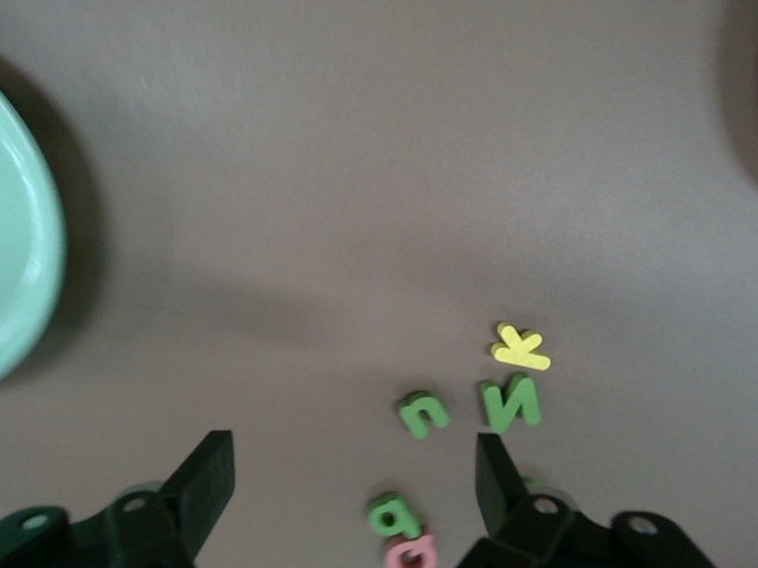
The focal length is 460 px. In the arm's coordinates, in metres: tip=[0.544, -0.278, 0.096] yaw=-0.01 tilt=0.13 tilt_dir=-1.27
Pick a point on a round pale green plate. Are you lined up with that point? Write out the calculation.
Round pale green plate: at (32, 241)
Spot straight below the gripper: (357, 358)
Gap right in the picture ≈ -0.169 m
Gap up in the picture ≈ 0.072 m
Picture right, in the arm's axes = (cos(yaw), sin(yaw)) = (cos(-0.01), sin(-0.01)) = (1.000, -0.010)
Picture up, in the arm's axes = (-sin(yaw), cos(yaw)) = (0.010, 1.000)
Move = gap right × picture right + gap up × picture up = -0.169 × (1.000, -0.010) + 0.072 × (0.010, 1.000) = (-0.168, 0.074) m
Goal = tip + move = (0.544, -0.278) + (-0.168, 0.074) = (0.376, -0.204) m
Distance to move = √((-0.168)² + 0.074²) = 0.184 m
Lined up (within 0.02 m)? 0.184 ≥ 0.02, so no
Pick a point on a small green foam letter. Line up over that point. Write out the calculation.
Small green foam letter: at (422, 402)
Spot straight below the gripper: (357, 358)
Gap right in the picture ≈ 0.037 m
Gap up in the picture ≈ -0.027 m
Picture right, in the arm's axes = (cos(yaw), sin(yaw)) = (cos(-0.01), sin(-0.01)) = (1.000, -0.010)
Picture up, in the arm's axes = (-sin(yaw), cos(yaw)) = (0.010, 1.000)
Move = gap right × picture right + gap up × picture up = 0.037 × (1.000, -0.010) + (-0.027) × (0.010, 1.000) = (0.037, -0.027) m
Goal = tip + move = (0.544, -0.278) + (0.037, -0.027) = (0.581, -0.305) m
Distance to move = √(0.037² + (-0.027)²) = 0.046 m
Lined up before moving (within 0.02 m)? 0.046 ≥ 0.02, so no
